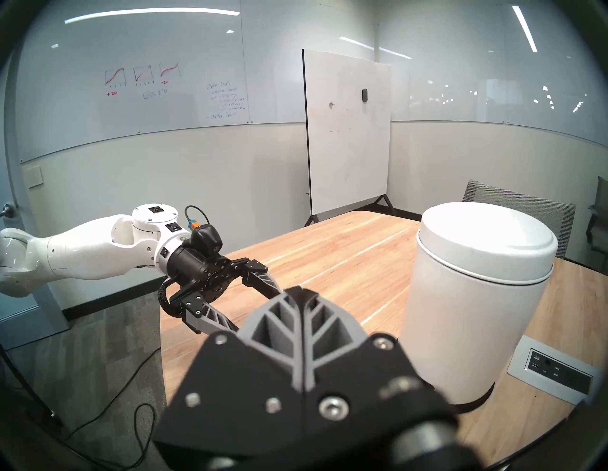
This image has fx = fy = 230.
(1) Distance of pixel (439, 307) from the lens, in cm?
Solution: 25.4
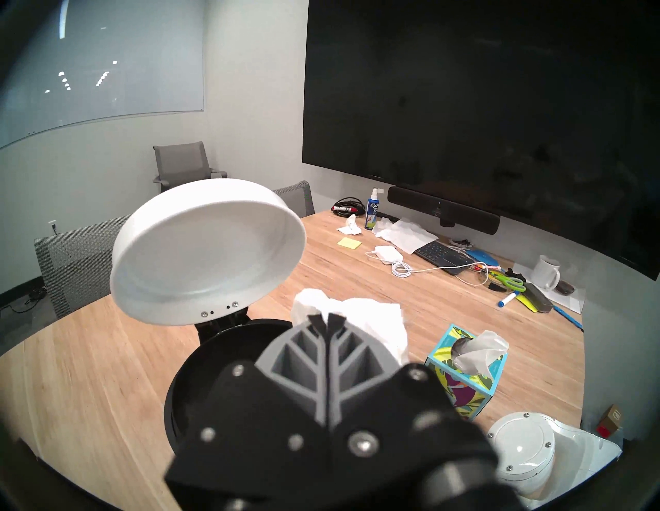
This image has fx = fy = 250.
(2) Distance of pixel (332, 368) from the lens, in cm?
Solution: 8.6
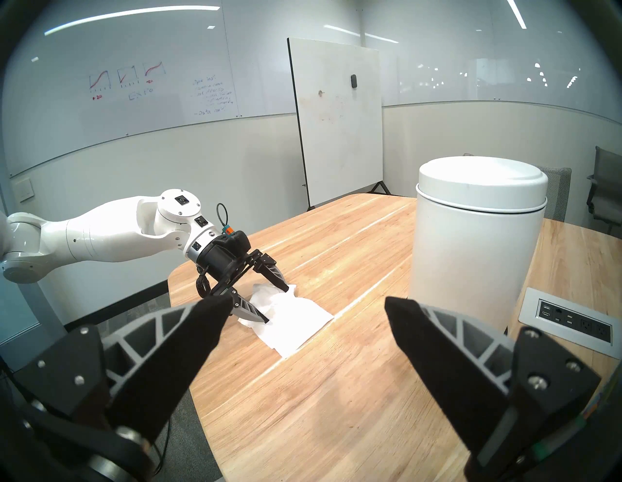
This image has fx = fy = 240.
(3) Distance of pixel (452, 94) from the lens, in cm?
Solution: 212.2
